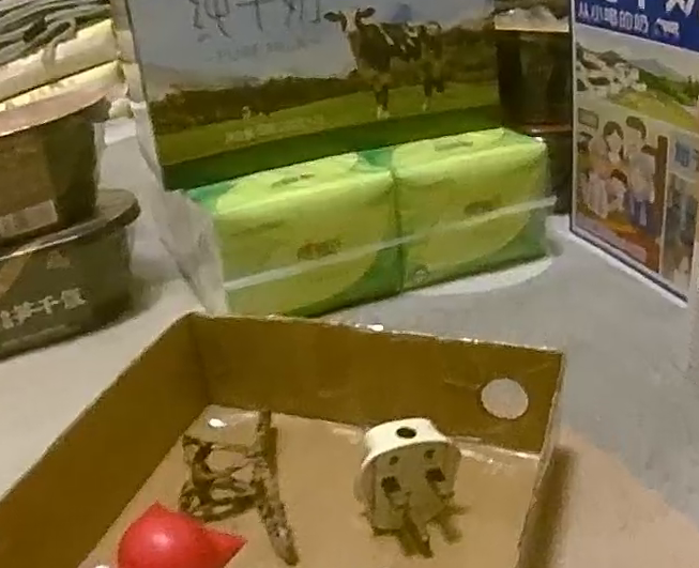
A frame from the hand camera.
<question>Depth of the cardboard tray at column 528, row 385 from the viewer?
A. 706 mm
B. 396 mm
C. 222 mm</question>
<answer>B. 396 mm</answer>
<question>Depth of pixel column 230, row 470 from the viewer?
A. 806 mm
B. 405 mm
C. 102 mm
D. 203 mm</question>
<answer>B. 405 mm</answer>
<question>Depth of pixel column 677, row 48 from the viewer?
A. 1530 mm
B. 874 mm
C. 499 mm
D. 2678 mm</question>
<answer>C. 499 mm</answer>
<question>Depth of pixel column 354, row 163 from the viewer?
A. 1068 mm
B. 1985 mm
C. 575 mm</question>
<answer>C. 575 mm</answer>
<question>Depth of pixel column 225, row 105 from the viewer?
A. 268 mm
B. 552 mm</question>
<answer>B. 552 mm</answer>
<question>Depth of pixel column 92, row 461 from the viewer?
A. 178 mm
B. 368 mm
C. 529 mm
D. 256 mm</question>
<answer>B. 368 mm</answer>
